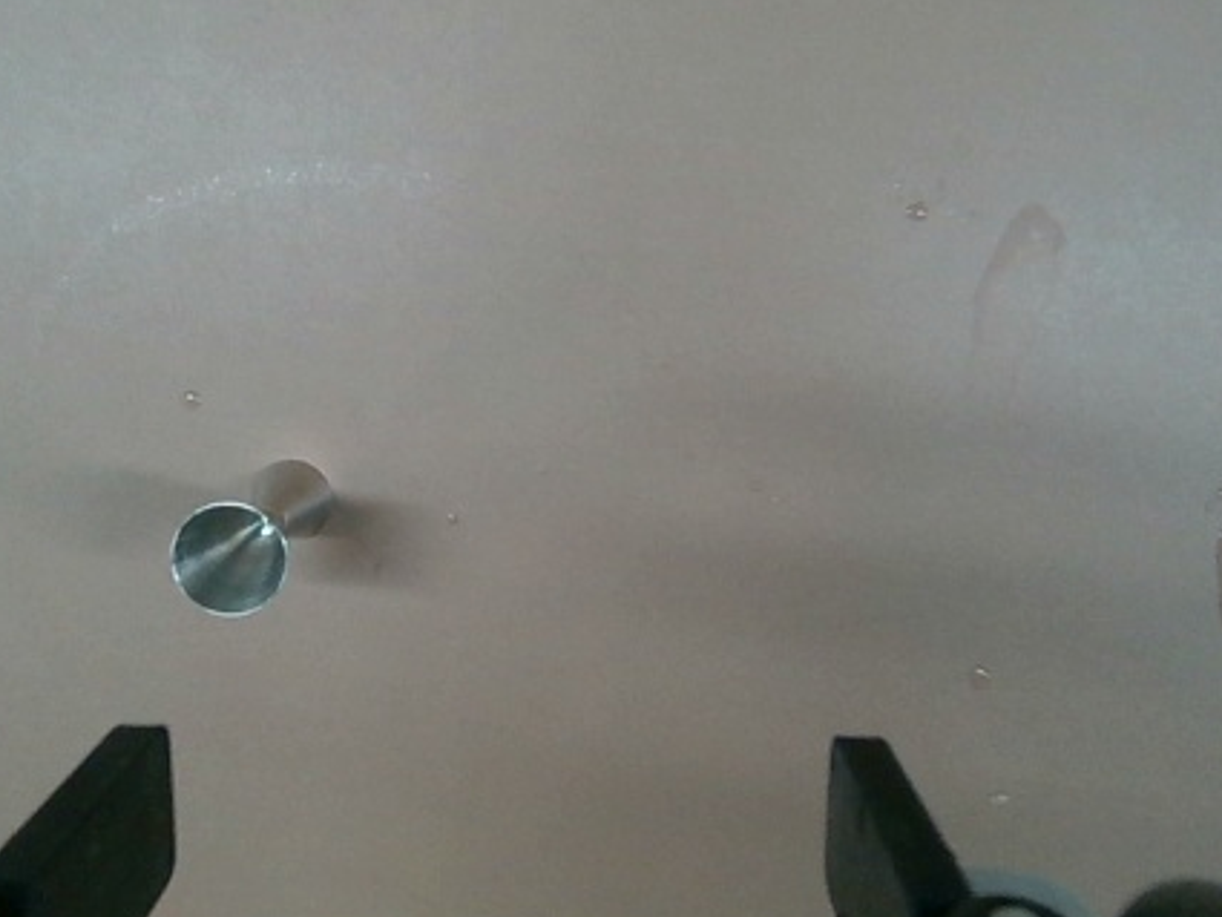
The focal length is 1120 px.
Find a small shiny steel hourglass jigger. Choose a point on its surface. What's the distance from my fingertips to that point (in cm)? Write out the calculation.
Where the fingertips would meet: at (499, 790), depth ≈ 16.4 cm
Small shiny steel hourglass jigger: at (231, 550), depth ≈ 46.4 cm
Ahead = object depth - fingertip depth = 46.4 - 16.4 = 30.0 cm
Right of the fingertips ≈ -13.0 cm
Down from the fingertips ≈ 1.4 cm
Distance = √(ahead² + right² + down²) = √(30.0² + (-13.0)² + 1.4²) = 32.7 cm
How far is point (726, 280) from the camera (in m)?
0.568
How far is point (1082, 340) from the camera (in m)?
0.575
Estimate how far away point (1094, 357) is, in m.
0.576
